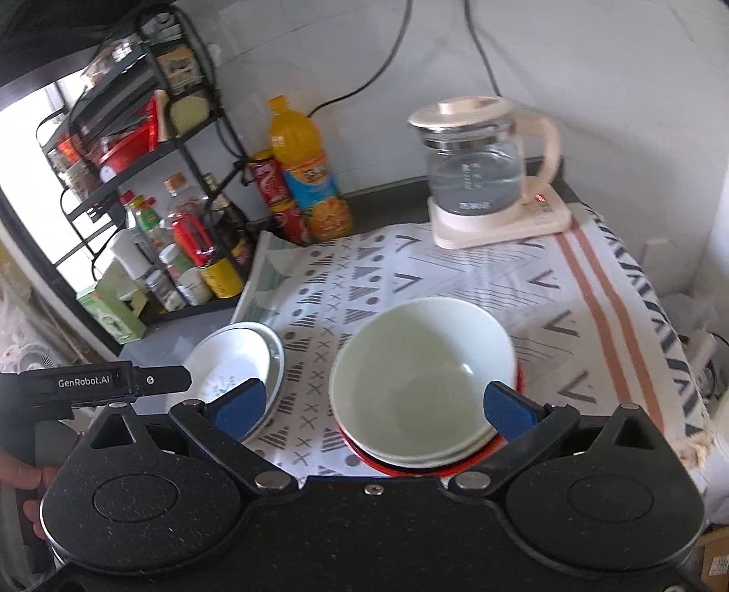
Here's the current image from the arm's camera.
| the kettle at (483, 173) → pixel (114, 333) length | 79.9cm |
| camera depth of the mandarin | not in this picture |
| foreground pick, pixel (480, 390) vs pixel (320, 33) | pixel (480, 390) |
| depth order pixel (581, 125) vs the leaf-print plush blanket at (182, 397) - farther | leaf-print plush blanket not found |
